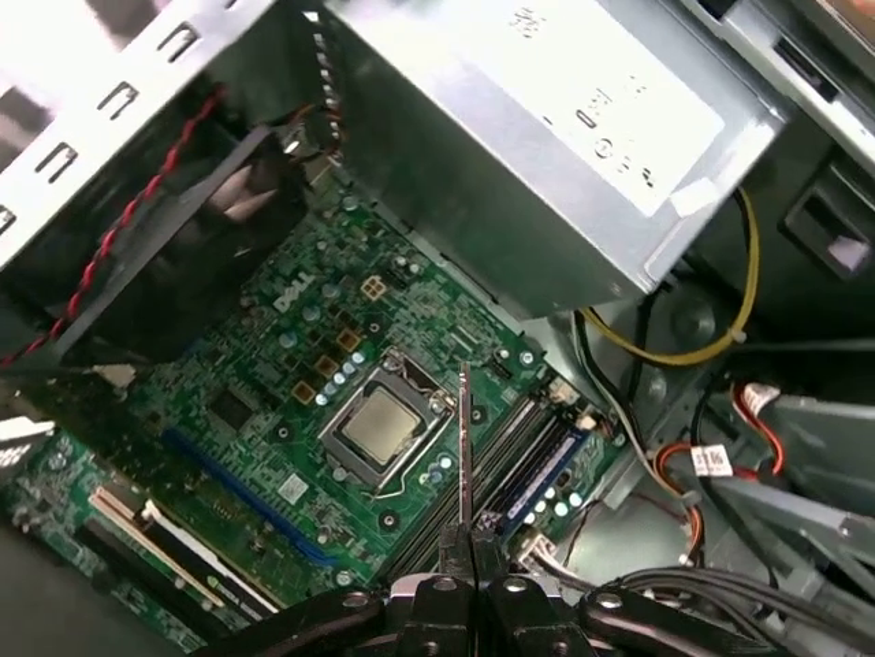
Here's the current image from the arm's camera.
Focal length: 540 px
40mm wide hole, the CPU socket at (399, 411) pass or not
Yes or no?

no

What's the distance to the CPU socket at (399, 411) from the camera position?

The camera sees the CPU socket at (399, 411) at a depth of 29.5cm.

